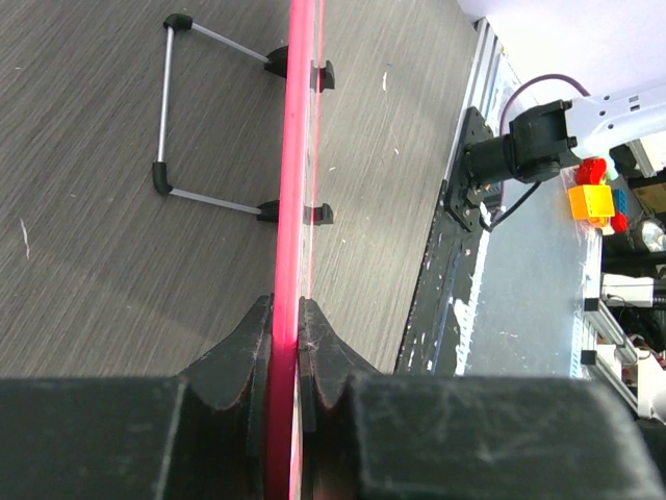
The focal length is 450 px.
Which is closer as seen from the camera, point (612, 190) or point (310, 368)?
point (310, 368)

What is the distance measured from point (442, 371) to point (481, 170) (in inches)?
11.25

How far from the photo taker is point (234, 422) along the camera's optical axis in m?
0.065

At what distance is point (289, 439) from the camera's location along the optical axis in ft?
0.327

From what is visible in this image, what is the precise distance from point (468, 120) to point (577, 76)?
0.328 metres

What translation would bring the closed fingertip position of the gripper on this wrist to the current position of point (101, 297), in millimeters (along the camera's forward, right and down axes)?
(146, -142, 14)

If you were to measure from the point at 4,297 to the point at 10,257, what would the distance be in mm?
25

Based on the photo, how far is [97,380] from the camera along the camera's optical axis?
0.033 m

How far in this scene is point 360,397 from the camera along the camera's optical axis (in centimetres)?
3.8

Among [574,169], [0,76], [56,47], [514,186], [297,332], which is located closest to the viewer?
[297,332]

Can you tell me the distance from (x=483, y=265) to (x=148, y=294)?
1.660ft

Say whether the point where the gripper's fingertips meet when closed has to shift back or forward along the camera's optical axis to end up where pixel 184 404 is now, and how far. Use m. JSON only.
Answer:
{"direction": "back", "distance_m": 0.109}

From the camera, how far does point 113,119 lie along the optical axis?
0.317m

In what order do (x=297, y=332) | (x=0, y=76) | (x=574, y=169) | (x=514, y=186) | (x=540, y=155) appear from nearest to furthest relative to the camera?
(x=297, y=332) → (x=0, y=76) → (x=540, y=155) → (x=514, y=186) → (x=574, y=169)

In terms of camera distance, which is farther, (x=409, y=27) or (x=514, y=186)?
(x=514, y=186)

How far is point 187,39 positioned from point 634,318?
12.554 ft

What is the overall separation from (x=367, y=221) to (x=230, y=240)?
0.184 metres

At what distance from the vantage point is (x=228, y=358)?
89 mm

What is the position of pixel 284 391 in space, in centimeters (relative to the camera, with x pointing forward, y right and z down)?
(10.3, -1.1, 3.2)

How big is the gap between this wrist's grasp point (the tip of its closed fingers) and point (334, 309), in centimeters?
30.9

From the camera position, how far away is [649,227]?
10.119 feet

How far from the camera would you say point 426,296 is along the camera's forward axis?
1.863 feet

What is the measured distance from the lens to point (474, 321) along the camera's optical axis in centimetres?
64.1

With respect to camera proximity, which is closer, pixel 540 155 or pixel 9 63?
pixel 9 63

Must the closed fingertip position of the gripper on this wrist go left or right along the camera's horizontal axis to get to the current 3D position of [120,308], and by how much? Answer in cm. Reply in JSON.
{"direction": "left", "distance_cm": 13.3}

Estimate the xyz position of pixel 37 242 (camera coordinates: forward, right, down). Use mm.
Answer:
(270, -189, -5)

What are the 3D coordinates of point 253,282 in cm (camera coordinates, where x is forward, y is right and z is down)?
(38.8, -7.0, 2.9)
